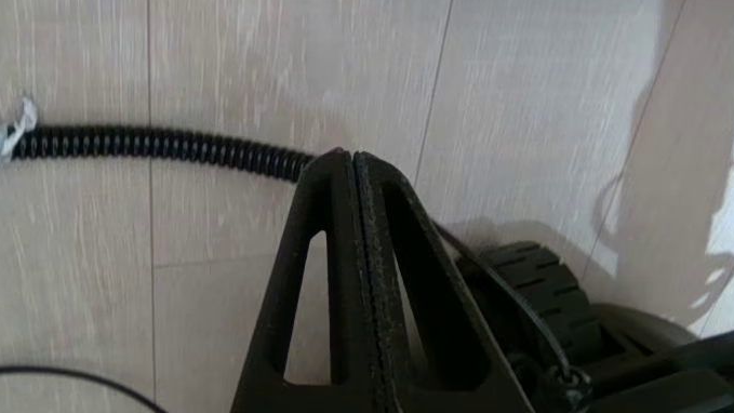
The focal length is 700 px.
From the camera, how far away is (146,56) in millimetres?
429

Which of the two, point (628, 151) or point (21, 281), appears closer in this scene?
point (21, 281)

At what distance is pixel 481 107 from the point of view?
548mm

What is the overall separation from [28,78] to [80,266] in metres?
0.143

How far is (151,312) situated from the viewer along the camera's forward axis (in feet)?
1.731

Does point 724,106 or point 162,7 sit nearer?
point 162,7

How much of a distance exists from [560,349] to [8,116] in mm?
389

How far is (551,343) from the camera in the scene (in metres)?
0.492

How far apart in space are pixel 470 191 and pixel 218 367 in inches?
10.02

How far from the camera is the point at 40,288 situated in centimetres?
47.9

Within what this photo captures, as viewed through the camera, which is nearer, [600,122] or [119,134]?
[119,134]

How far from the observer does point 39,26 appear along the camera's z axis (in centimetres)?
39.4

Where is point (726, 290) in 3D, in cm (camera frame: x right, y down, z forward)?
(38.0, 8.9, 79.6)

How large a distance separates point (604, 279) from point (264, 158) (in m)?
0.408

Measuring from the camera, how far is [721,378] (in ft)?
1.507

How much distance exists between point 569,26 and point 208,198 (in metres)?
0.294

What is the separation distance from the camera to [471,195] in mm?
589

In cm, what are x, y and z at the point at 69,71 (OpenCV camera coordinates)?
(-18.4, -8.3, 41.5)

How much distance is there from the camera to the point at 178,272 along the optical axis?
0.519 metres

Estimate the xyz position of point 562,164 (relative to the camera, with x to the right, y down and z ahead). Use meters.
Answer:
(0.160, -0.035, 0.610)

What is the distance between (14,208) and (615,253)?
53.2 cm
